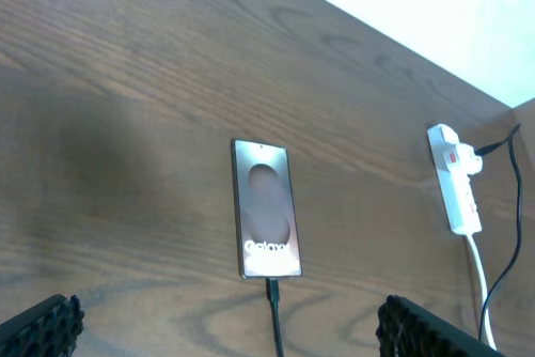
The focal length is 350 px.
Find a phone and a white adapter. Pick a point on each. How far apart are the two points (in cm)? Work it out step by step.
Phone: at (262, 180), depth ≈ 41.1 cm
White adapter: at (458, 164), depth ≈ 58.6 cm
Gap across the image ≈ 35.3 cm
Depth gap = 58.6 - 41.1 = 17.5 cm
Distance = √(gap across the image² + depth gap²) = √(35.3² + 17.5²) = 39.4 cm
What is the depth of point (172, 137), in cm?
37.6
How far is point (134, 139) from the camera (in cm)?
35.3
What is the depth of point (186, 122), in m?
0.391
